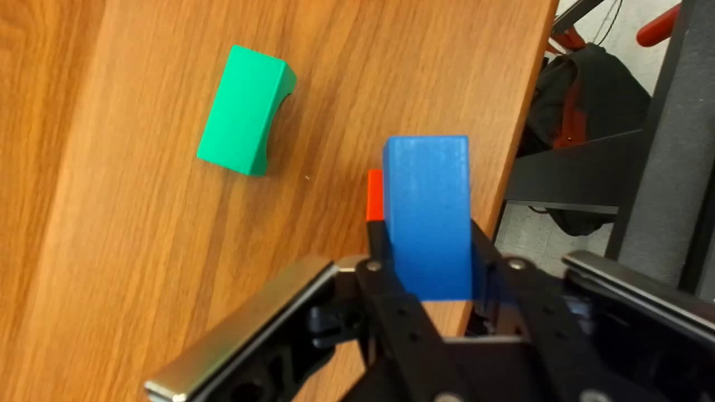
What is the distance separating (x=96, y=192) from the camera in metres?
0.242

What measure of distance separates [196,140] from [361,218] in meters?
0.105

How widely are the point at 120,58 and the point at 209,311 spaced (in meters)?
0.157

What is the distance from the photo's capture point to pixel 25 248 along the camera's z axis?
0.803ft

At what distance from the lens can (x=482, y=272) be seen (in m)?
0.138

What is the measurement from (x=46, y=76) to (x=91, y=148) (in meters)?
0.051

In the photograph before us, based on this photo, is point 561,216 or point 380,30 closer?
point 380,30

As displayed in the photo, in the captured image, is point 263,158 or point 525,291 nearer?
point 525,291

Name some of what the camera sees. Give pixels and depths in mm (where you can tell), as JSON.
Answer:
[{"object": "blue block", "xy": [429, 213], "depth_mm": 154}, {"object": "orange block", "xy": [375, 195]}]

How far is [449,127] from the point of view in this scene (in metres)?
0.229

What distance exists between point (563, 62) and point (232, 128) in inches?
33.91

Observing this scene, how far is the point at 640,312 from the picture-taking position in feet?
0.344

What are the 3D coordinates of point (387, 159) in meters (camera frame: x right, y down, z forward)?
(0.012, -0.016, 0.157)

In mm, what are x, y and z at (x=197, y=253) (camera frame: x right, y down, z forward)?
(-93, 30, 239)

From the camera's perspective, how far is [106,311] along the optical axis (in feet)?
0.795

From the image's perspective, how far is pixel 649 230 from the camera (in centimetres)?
25.7

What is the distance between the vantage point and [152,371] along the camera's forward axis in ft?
0.792
